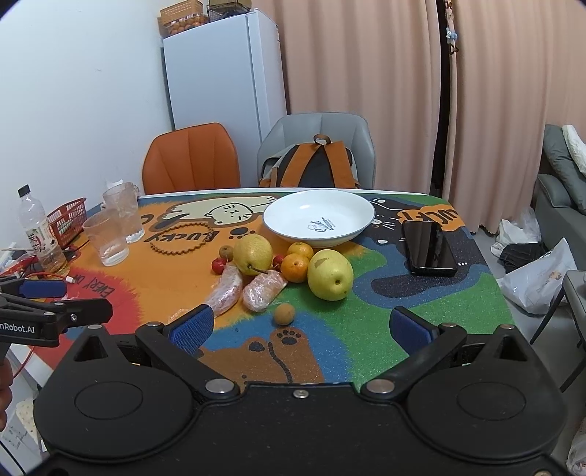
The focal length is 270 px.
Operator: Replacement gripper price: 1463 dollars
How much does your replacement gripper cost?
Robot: 1463 dollars
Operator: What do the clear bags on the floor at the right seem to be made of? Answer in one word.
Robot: plastic
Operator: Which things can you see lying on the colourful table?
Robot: fruit, a bowl, a dark tray, beads
Operator: How long would a straight line from the black phone at <428, 247> to the point at <100, 236> be? Write numbers in words.
Robot: Sixty-one centimetres.
Operator: The backpack at <311, 163> is how far from the camera? Write numbers in words.
Robot: Ninety-five centimetres.
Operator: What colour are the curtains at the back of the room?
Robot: beige-pink
